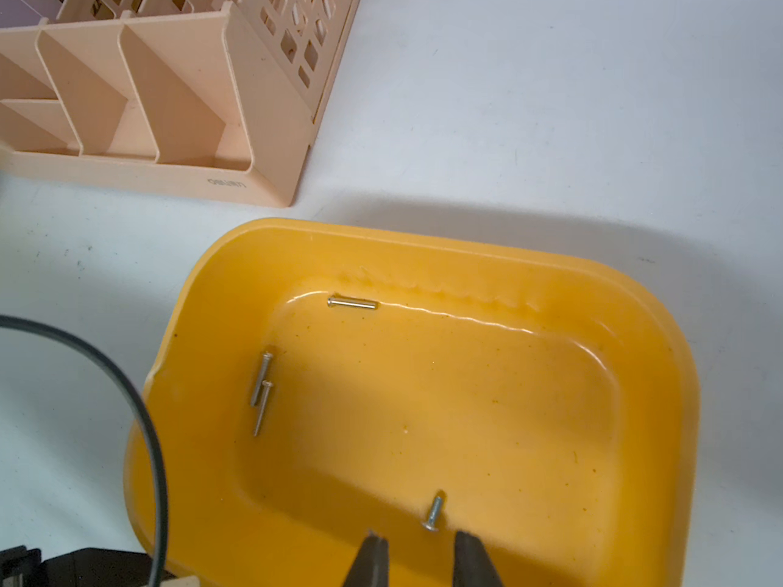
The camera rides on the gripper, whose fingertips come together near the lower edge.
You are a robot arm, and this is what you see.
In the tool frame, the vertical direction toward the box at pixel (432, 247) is up.
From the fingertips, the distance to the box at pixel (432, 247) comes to 12.4cm.
